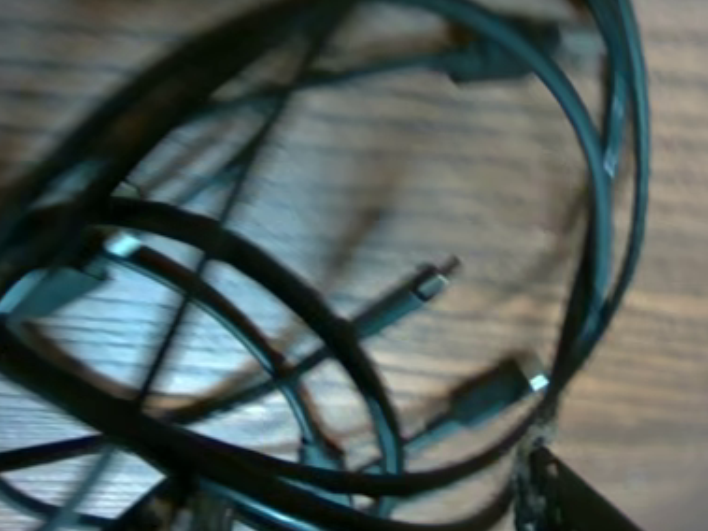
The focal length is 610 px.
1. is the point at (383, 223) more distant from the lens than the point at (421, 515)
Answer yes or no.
no
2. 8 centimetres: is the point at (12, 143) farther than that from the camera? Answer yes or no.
yes
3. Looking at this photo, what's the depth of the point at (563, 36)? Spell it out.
thirteen centimetres
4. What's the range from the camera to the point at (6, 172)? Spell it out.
thirteen centimetres
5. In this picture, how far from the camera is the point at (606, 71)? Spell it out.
fourteen centimetres
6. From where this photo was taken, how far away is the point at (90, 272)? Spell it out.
fourteen centimetres
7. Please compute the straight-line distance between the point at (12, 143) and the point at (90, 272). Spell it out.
three centimetres
